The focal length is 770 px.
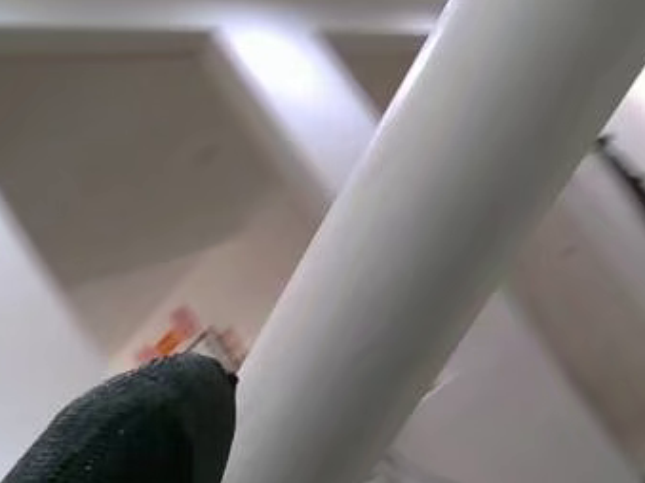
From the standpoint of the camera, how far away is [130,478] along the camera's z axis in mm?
73

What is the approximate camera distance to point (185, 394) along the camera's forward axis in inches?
3.36

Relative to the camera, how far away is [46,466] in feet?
0.230

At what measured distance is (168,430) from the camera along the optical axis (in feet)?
0.264

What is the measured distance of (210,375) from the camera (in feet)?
0.305

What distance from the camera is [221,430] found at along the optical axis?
0.094 meters

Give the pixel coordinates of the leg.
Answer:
(451,219)

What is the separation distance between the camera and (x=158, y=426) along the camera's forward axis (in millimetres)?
79
